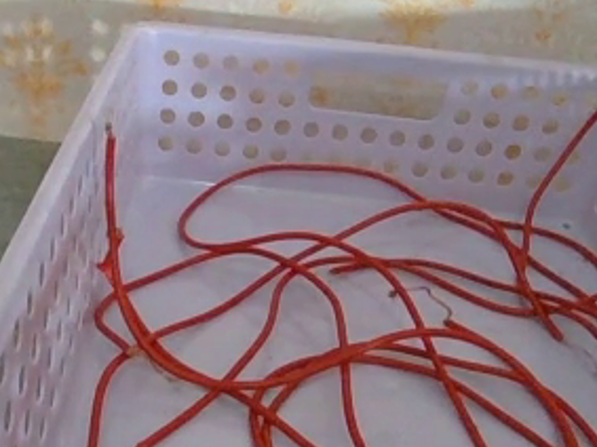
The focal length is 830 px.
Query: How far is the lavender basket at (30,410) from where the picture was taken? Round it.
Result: Depth: 21 cm.
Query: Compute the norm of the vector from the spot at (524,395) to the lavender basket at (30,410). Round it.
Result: Estimated: 19 cm.
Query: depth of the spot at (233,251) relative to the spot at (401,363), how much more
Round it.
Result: Just about 5 cm.
